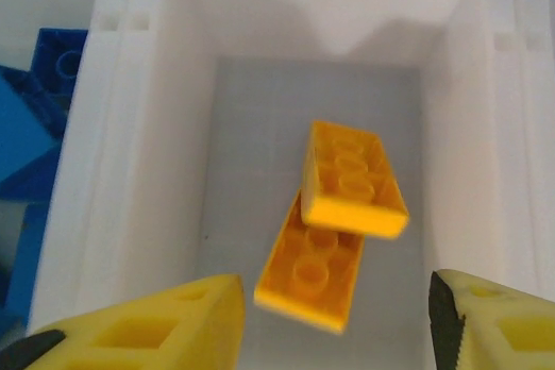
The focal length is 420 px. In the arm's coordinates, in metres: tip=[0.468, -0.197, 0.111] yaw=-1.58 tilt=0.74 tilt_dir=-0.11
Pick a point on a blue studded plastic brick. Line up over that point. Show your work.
Blue studded plastic brick: pixel (19, 297)
Spot straight below the gripper: (318, 282)
Error right in the image ≈ -0.105 m
Error up in the image ≈ -0.005 m
Image right, in the arm's axes = (cos(yaw), sin(yaw)) = (cos(-1.58), sin(-1.58)) = (-0.009, -1.000)
Image up, in the arm's axes = (-sin(yaw), cos(yaw)) = (1.000, -0.009)
Move = error right · image right + error up · image up = -0.105 · (-0.009, -1.000) + (-0.005) · (1.000, -0.009) = (-0.004, 0.105) m
New position = tip + move = (0.468, -0.197) + (-0.004, 0.105) = (0.464, -0.092) m
Distance to move = √((-0.004)² + 0.105²) = 0.105 m
Lined up to begin with (within 0.02 m)? 0.105 ≥ 0.02, so no
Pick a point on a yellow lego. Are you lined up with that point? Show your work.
Yellow lego: pixel (350, 190)
Spot straight below the gripper: (318, 282)
Error right in the image ≈ 0.010 m
Error up in the image ≈ 0.029 m
Image right, in the arm's axes = (cos(yaw), sin(yaw)) = (cos(-1.58), sin(-1.58)) = (-0.009, -1.000)
Image up, in the arm's axes = (-sin(yaw), cos(yaw)) = (1.000, -0.009)
Move = error right · image right + error up · image up = 0.010 · (-0.009, -1.000) + 0.029 · (1.000, -0.009) = (0.029, -0.010) m
New position = tip + move = (0.468, -0.197) + (0.029, -0.010) = (0.497, -0.207) m
Distance to move = √(0.029² + (-0.010)²) = 0.031 m
Lined up (within 0.02 m)? 0.031 ≥ 0.02, so no
